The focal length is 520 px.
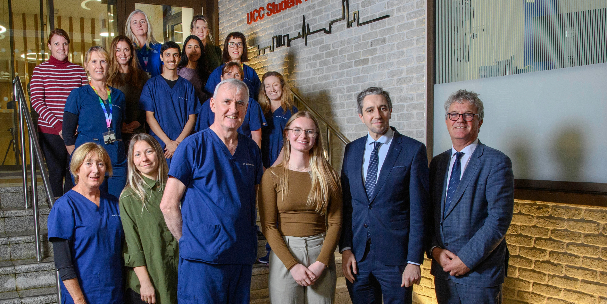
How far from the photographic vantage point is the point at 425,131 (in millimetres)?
4267

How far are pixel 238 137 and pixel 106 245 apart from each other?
77cm

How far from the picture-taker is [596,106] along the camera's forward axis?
3.17 meters

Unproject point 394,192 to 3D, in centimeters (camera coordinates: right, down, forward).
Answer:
(43, 19, 249)

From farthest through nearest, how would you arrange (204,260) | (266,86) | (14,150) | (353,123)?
(14,150) → (353,123) → (266,86) → (204,260)

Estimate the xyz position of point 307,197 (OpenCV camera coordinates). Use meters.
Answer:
(0.02, 0.21, 2.41)

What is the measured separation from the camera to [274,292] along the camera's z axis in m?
2.45

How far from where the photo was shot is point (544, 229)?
11.2 ft

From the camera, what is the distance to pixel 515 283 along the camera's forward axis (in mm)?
3602

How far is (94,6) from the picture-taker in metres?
6.85

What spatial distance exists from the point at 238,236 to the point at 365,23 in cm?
323

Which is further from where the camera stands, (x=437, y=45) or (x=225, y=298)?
(x=437, y=45)

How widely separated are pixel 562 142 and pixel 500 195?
1263mm

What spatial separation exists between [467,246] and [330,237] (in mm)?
613

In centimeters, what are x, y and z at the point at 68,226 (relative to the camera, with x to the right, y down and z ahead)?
(-103, 33, 224)

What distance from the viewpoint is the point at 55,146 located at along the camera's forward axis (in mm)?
3679

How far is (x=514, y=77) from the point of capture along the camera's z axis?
144 inches

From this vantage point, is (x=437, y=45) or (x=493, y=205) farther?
(x=437, y=45)

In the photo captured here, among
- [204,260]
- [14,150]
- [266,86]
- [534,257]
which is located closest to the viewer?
[204,260]

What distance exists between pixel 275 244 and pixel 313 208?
24 cm

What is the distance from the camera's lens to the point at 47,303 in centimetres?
327

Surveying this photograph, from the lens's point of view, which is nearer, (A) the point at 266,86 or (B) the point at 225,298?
(B) the point at 225,298

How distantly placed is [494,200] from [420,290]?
2.12 meters
